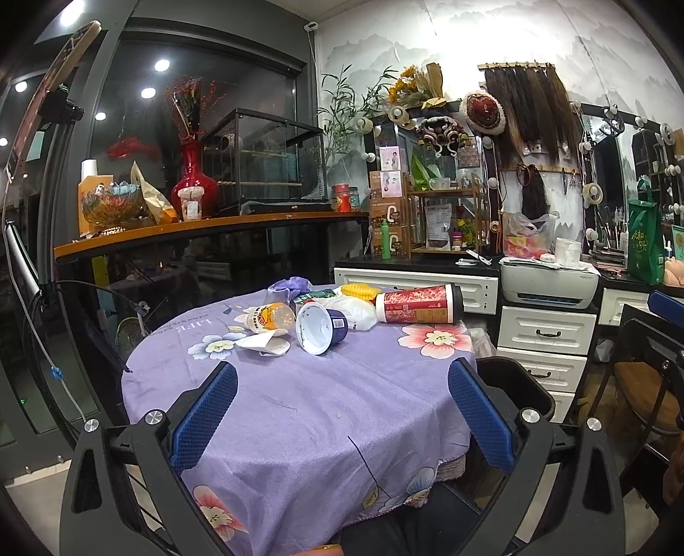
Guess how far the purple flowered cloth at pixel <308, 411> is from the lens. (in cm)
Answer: 29.8 cm
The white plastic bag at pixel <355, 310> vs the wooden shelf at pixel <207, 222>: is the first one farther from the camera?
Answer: no
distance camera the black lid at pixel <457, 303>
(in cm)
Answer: 49.0 cm
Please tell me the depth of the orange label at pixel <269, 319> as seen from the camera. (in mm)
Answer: 485 mm
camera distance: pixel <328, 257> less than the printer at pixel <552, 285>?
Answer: no
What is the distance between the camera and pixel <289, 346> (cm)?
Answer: 48.1 cm
